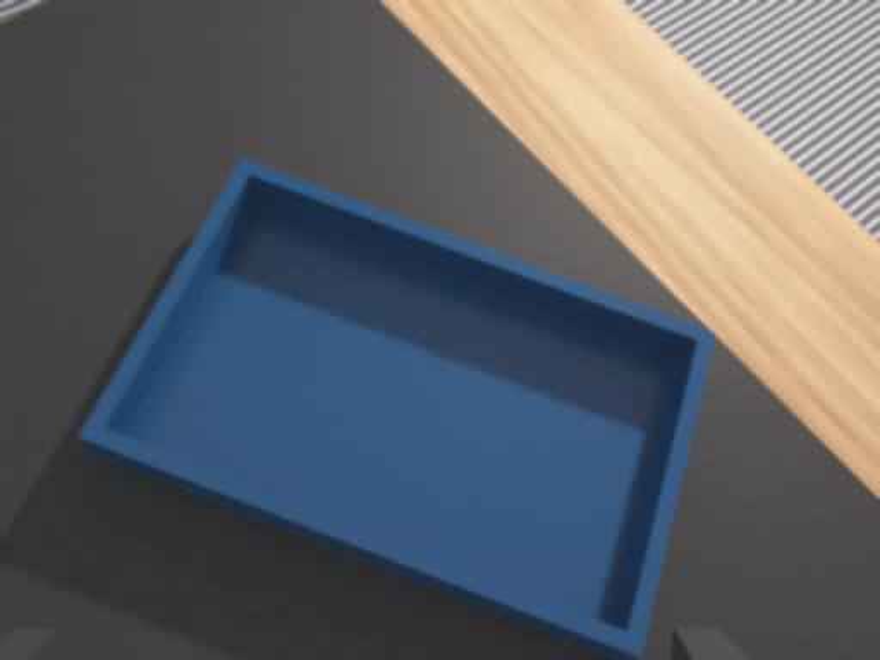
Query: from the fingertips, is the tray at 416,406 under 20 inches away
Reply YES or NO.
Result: YES.
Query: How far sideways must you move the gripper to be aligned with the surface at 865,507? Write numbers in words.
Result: Right nine inches.
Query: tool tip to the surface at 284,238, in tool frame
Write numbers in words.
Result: Left three inches, up one inch and forward thirteen inches.
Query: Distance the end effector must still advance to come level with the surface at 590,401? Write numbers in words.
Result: Eleven inches.
